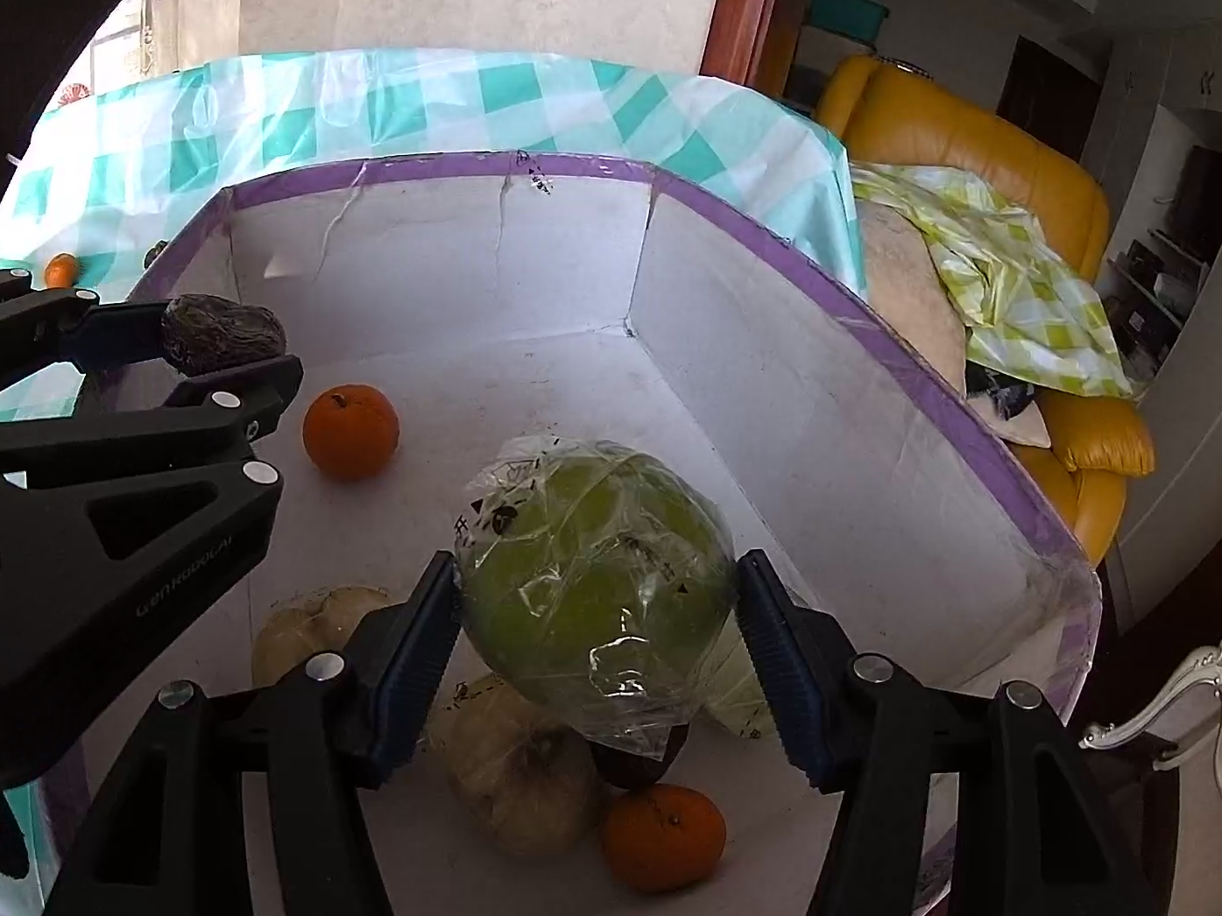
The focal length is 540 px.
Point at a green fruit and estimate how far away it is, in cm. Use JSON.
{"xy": [595, 567], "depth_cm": 9.4}
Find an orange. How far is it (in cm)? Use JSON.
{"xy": [351, 421], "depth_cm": 21.3}
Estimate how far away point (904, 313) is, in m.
0.67
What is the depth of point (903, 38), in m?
2.68
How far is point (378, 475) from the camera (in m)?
0.23
